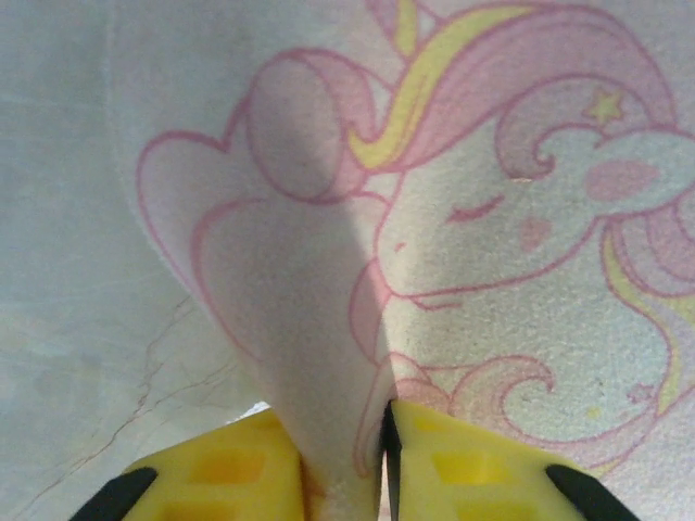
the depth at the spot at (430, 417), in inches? It's 3.1 inches away.
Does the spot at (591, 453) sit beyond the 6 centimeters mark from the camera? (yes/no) Yes.
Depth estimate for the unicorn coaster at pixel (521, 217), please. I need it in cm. Close to 7.4 centimeters.
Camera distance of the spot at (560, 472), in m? Maybe 0.061 meters.
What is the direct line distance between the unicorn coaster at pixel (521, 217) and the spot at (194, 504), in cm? They're about 6.7 centimeters apart.
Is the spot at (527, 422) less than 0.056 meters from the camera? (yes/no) No.
